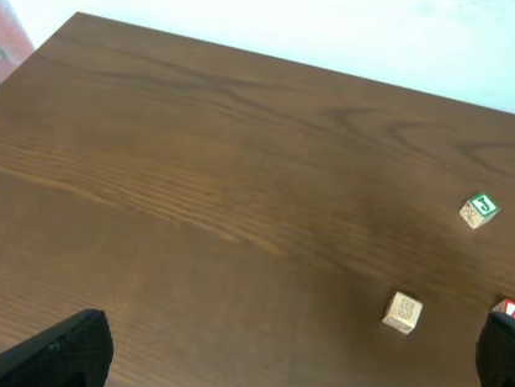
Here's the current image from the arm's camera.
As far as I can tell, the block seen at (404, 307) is 17 inches from the camera.
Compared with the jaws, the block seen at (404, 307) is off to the right.
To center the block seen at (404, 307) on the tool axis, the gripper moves 5 inches to the right and 9 inches down.
